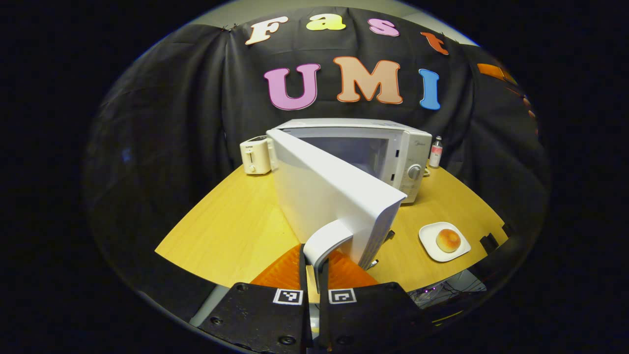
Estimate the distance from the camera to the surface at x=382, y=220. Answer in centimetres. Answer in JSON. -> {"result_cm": 8.7}
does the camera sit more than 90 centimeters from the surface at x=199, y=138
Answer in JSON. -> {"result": false}
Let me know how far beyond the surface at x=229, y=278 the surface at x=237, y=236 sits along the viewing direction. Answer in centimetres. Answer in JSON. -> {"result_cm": 10.8}
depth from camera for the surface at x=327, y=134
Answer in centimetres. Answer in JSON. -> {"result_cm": 33.0}
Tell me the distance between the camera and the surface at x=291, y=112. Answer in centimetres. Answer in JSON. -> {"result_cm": 69.0}
